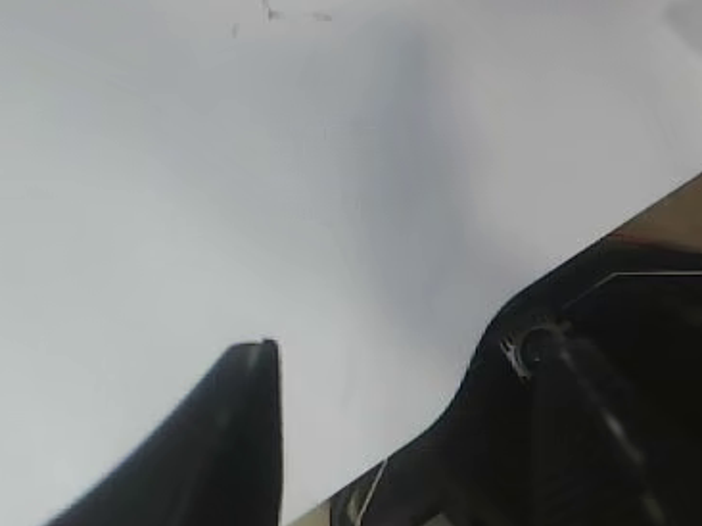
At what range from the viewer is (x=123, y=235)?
1.199 feet

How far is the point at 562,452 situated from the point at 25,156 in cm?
30.1

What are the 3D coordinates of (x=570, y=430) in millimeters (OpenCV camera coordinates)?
(23, 17, 101)

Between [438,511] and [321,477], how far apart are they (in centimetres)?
66.3

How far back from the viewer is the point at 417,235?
1.231ft

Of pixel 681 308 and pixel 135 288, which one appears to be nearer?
pixel 135 288

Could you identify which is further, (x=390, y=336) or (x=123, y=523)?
(x=390, y=336)

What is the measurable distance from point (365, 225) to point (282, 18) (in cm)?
8.8

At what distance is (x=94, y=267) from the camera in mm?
365

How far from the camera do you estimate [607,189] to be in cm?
38.2

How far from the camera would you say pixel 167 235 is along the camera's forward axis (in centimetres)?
36.7

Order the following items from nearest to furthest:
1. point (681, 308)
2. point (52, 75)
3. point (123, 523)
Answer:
point (123, 523) < point (52, 75) < point (681, 308)

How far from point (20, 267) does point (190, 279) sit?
0.205ft

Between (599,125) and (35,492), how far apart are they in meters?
0.259

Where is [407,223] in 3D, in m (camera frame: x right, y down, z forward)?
(0.022, -0.016, 0.375)

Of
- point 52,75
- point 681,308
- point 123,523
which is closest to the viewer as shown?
point 123,523

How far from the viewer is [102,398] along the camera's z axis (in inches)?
14.51

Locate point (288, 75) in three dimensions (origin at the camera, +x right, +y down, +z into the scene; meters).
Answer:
(-0.025, -0.074, 0.367)

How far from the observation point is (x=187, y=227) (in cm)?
36.7

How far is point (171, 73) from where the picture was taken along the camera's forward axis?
1.193 ft

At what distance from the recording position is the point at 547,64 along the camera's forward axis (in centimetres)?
37.6

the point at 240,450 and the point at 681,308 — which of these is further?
the point at 681,308

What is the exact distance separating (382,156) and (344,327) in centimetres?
6.9
